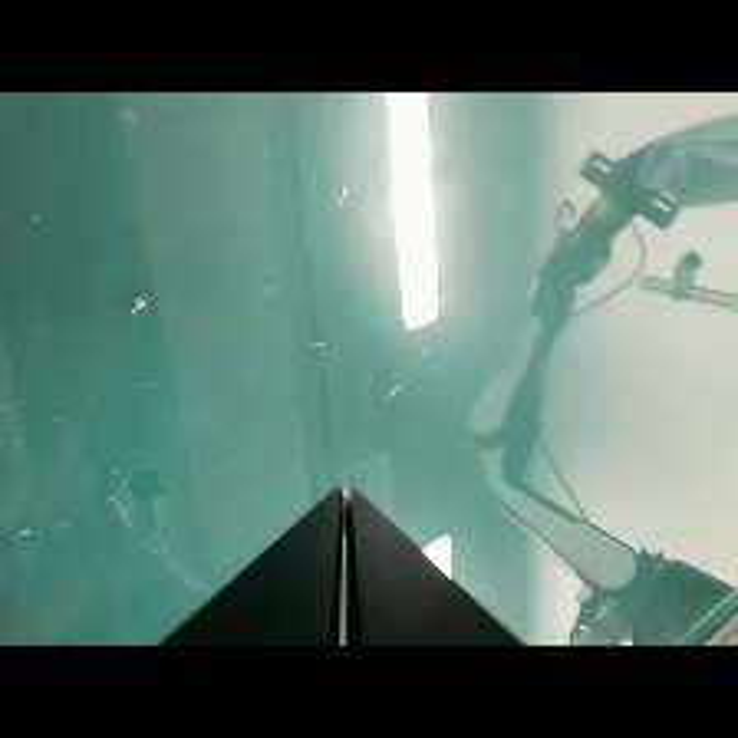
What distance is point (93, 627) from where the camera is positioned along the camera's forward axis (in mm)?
303

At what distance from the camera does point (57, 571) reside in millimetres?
287

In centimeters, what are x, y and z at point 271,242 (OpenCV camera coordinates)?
(-2.7, -5.3, 30.2)

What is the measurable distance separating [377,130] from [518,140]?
8.3 centimetres

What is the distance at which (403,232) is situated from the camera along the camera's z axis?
1.110 feet

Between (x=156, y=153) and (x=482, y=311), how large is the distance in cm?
17.8

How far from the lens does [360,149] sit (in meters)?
0.314

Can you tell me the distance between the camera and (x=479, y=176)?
35.6cm

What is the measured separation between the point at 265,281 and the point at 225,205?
33 mm

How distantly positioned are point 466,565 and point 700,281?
0.229 metres

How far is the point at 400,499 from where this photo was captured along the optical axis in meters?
0.383

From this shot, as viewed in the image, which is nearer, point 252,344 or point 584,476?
point 252,344

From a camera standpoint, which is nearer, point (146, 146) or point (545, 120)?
point (146, 146)

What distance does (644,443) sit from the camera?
19.72 inches

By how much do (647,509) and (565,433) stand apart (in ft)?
0.405

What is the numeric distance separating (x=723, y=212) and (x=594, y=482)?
181 mm

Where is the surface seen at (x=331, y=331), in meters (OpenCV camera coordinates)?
(-0.005, -0.021, 0.330)

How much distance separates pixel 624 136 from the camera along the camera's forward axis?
0.407m

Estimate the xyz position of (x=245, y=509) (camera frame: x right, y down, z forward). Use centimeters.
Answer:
(-4.1, 5.3, 32.9)

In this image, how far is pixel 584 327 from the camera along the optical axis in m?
0.431
